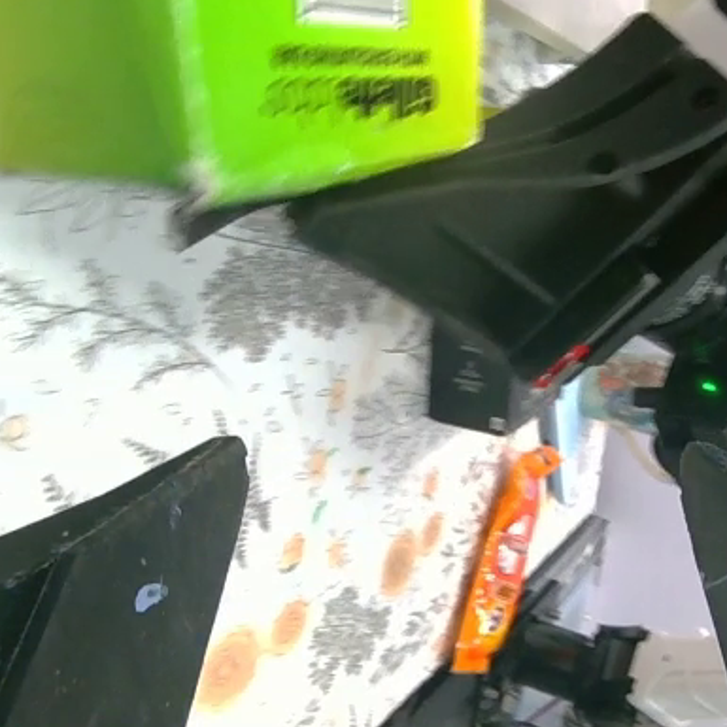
### Would shoving the floral cloth at (x=61, y=352) rightward bring it closer to the middle of the picture?
Yes.

### Could the gripper sweep through the whole right half of the photo and hit the part of the floral cloth at (x=61, y=352)?
No.

